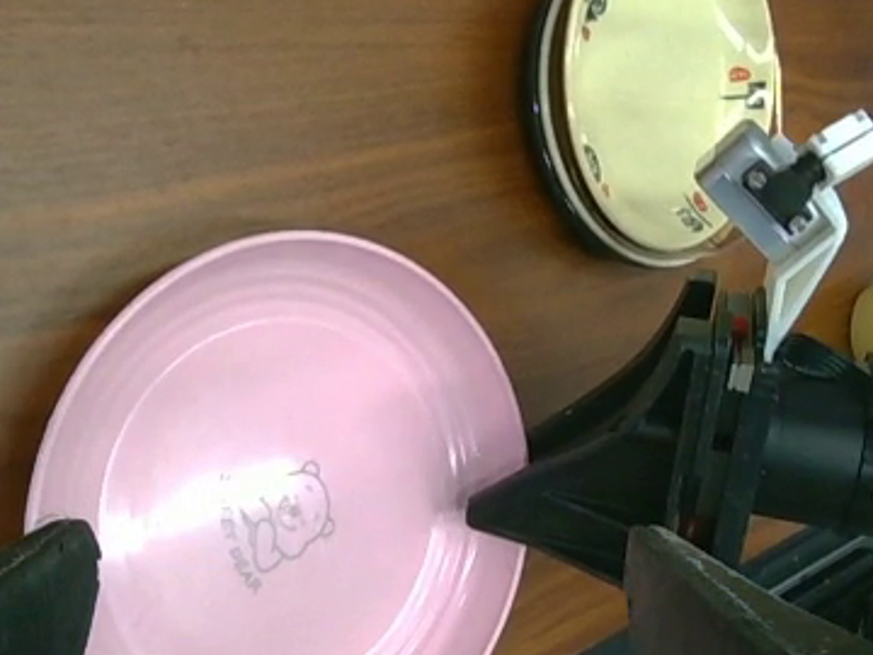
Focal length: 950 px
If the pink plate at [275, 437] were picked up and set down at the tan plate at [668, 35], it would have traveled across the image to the right.
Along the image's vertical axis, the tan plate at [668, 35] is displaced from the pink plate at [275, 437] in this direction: up.
